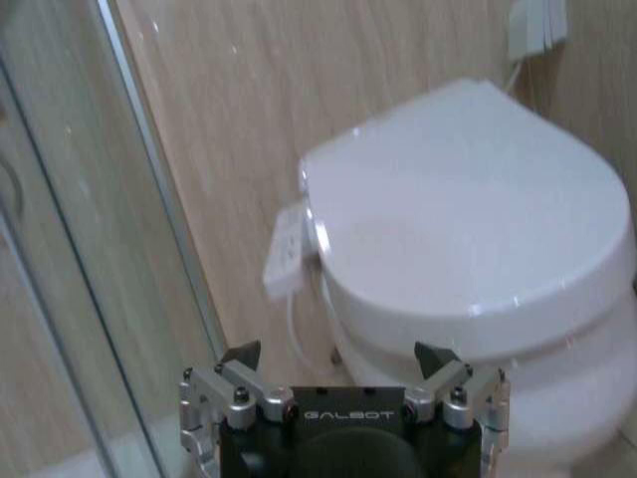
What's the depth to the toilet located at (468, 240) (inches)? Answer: 14.1
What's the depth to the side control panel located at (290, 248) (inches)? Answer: 22.6
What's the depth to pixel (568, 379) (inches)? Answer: 11.5
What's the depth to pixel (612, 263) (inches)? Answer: 11.1
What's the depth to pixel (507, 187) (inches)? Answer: 15.7
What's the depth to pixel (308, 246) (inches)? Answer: 21.6
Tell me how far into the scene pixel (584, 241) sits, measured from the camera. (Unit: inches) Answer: 11.6
